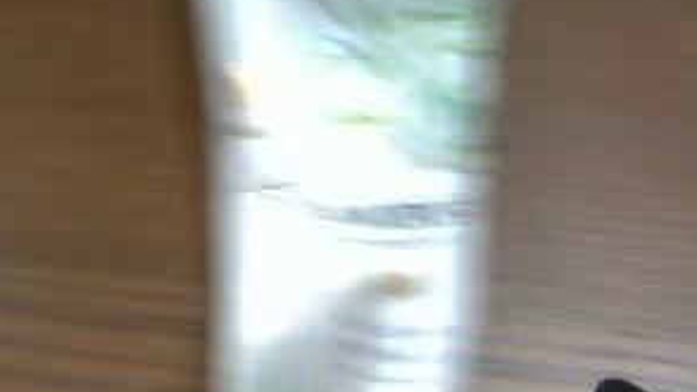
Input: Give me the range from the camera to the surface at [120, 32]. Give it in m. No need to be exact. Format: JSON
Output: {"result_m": 0.20}
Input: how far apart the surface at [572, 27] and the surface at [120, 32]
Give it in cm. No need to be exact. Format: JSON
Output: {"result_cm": 12}
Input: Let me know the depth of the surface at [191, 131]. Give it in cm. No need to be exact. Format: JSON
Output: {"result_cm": 21}
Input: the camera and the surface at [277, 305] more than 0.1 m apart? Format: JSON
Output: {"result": true}
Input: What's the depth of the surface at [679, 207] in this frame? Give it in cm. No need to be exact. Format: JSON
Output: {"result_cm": 23}
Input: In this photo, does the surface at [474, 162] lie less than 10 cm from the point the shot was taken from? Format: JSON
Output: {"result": false}
